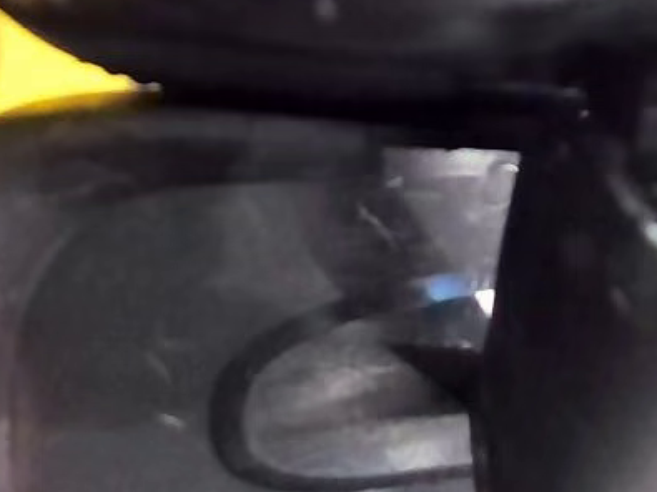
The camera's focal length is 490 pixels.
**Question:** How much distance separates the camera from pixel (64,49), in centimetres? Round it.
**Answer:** approximately 7 centimetres

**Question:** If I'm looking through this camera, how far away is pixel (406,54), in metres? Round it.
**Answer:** approximately 0.05 metres

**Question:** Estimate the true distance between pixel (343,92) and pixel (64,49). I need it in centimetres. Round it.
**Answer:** approximately 3 centimetres

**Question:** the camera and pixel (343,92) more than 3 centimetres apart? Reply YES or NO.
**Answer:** YES

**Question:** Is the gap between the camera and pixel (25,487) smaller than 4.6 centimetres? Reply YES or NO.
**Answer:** NO

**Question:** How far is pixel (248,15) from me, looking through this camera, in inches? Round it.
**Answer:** approximately 2 inches

